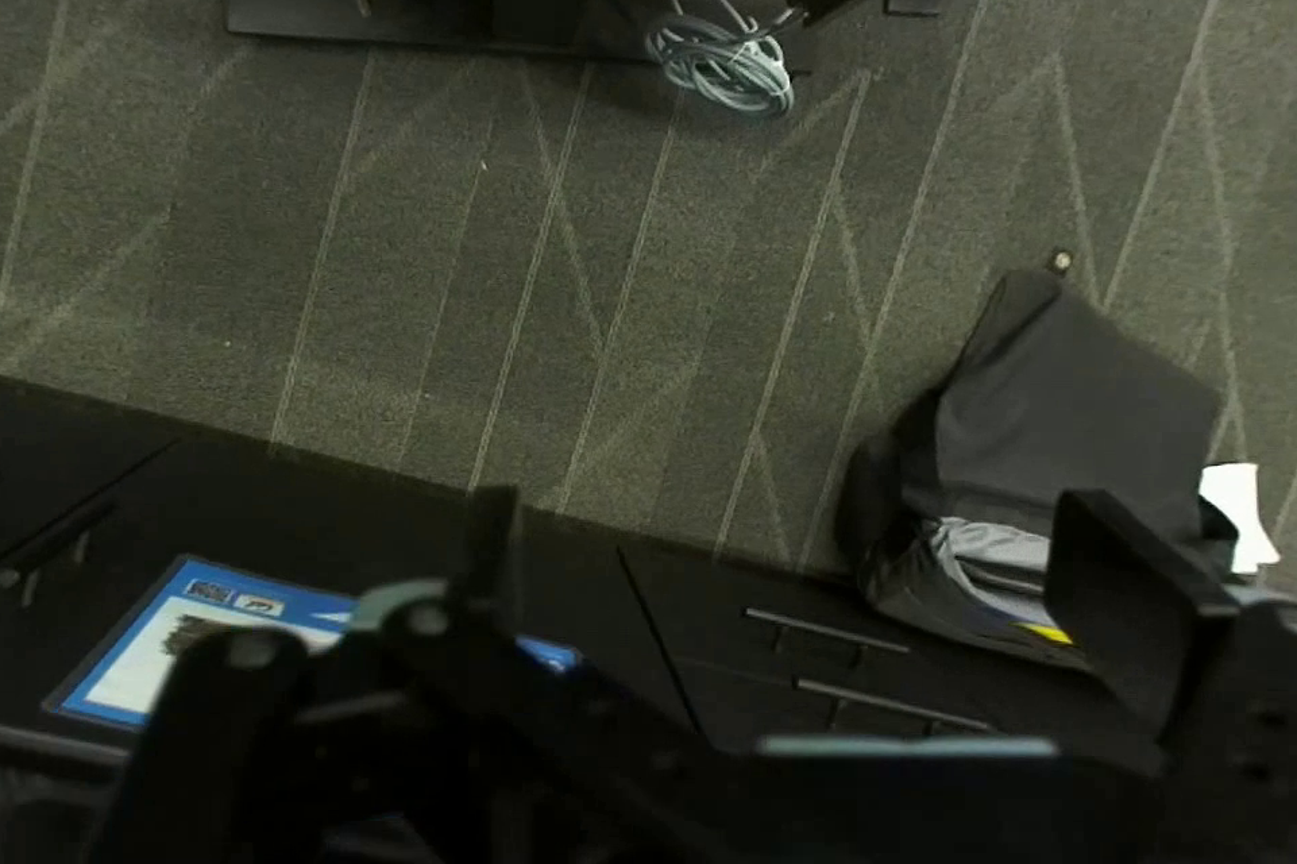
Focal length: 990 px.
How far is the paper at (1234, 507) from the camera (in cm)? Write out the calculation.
True size ≈ 14.2 cm
Edges: (1224, 464), (1251, 573)
Size in pixels = √((1251 - 1224)² + (573 - 464)²) = 112 px
Depth = focal length · true size / size in pixels = 990 · 14.2 / 112 = 125.5 cm
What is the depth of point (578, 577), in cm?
91.2
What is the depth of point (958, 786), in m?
0.09
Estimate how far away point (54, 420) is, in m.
0.93
